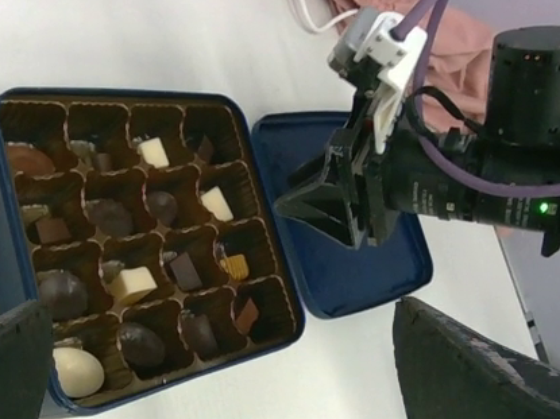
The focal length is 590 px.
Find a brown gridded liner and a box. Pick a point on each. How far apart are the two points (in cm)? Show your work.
Brown gridded liner: pixel (42, 121), depth ≈ 35.2 cm
Box: pixel (95, 121), depth ≈ 37.5 cm
Gap in the image plane ≈ 2.7 cm
Depth gap = 37.5 − 35.2 = 2.3 cm
Straight-line distance = √(gap in the image plane² + depth gap²) = √(2.7² + 2.3²) = 3.5 cm
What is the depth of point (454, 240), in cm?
64.9
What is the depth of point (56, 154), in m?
0.355
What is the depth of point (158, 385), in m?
0.324
